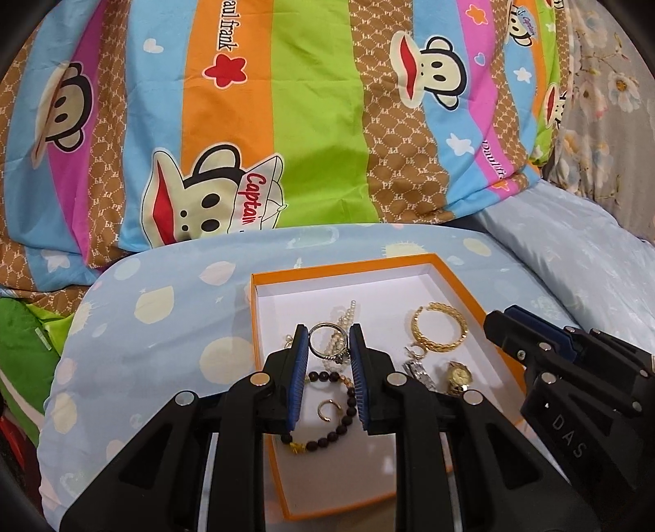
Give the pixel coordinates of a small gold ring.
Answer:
[328, 409]

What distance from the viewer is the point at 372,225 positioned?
35.7cm

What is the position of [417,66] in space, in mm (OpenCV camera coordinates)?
(179, -394, 359)

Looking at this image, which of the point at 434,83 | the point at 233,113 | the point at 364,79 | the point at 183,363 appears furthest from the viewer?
the point at 434,83

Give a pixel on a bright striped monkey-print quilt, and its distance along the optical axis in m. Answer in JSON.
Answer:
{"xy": [287, 123], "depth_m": 0.320}

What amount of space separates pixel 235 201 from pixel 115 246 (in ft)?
0.670

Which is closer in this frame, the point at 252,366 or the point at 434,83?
the point at 252,366

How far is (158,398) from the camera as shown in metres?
0.149

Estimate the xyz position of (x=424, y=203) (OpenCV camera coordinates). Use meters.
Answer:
(0.162, -0.104, 0.388)

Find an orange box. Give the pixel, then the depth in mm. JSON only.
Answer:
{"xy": [257, 334], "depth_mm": 188}

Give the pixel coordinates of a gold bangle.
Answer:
(440, 327)

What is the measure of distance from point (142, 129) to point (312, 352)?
364 millimetres

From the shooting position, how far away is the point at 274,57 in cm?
29.3

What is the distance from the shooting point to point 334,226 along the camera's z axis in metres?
0.344

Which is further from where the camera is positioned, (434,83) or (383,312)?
(434,83)

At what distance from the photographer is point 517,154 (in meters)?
0.458

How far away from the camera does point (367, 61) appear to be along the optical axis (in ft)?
1.106

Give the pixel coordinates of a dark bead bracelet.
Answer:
(328,440)

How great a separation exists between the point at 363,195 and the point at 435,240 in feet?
0.418

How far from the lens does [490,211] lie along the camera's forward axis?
379 mm

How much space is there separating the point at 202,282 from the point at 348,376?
0.592 feet

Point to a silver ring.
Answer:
(324, 337)

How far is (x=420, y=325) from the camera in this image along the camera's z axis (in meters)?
0.229
